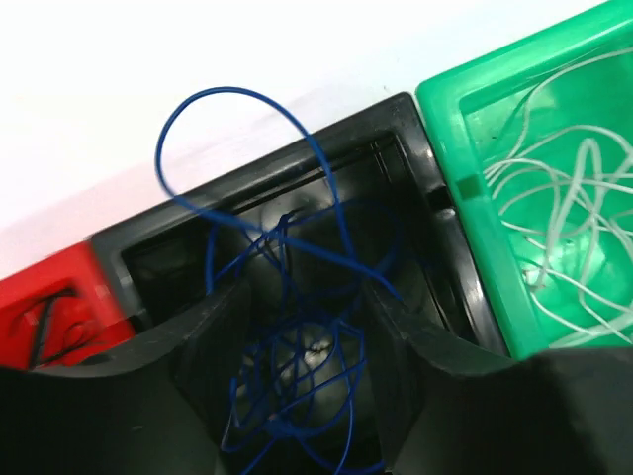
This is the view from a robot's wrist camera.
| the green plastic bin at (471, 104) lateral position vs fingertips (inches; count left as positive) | -2.1 |
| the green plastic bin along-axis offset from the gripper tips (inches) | 1.0 |
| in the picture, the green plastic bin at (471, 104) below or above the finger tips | above |
